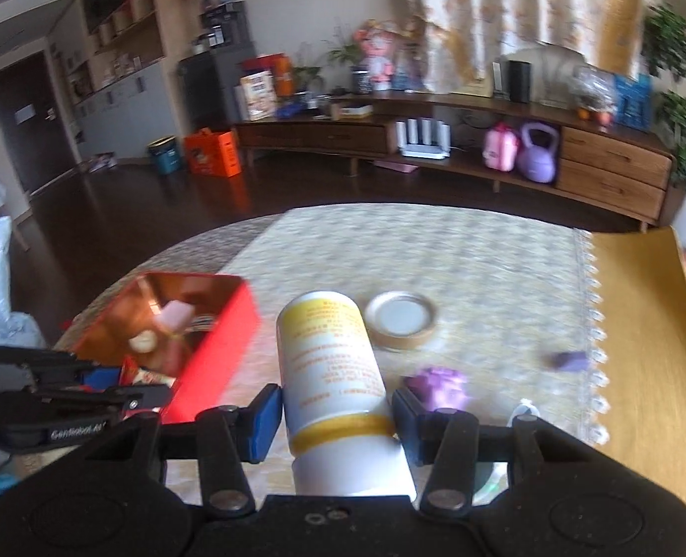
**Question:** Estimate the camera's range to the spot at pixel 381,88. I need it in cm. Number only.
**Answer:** 187.5

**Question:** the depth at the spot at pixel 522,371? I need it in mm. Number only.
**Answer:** 342

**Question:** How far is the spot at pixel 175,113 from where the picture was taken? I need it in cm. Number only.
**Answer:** 259.5

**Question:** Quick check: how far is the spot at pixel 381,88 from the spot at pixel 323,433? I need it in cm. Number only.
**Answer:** 210.0

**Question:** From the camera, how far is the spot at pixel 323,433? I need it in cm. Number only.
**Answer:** 10.9

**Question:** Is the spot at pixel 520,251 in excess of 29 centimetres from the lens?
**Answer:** yes

